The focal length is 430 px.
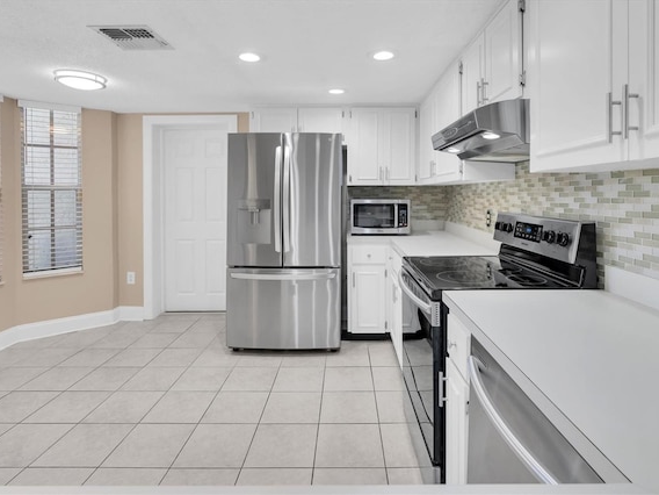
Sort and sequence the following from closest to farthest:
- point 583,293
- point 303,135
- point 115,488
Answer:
point 115,488
point 583,293
point 303,135

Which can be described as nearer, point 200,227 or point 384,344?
point 384,344

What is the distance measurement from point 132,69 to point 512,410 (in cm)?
315

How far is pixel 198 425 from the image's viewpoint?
2449mm

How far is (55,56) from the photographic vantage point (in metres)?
2.80

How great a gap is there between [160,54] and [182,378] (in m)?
2.16

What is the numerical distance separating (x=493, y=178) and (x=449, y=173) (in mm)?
368

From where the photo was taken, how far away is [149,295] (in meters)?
4.63

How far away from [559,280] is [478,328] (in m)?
0.74

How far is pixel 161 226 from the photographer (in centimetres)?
473

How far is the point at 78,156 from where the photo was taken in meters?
4.28

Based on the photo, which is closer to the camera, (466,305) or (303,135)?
(466,305)

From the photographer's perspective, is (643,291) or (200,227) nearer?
(643,291)

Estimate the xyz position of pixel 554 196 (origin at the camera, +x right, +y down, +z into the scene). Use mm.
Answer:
(1105, -248, 2096)

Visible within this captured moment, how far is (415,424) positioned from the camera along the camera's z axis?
212 centimetres

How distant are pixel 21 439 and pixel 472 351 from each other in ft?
7.84

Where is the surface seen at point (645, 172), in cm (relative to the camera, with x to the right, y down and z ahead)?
(107, -25, 143)

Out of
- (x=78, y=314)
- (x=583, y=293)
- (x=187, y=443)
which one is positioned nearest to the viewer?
(x=583, y=293)

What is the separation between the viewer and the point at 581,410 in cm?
74

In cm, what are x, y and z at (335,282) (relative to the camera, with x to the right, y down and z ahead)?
(5, 28, 350)

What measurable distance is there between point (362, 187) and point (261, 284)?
1.52m

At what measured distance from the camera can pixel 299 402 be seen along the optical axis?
2704mm

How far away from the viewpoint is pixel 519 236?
7.30 feet
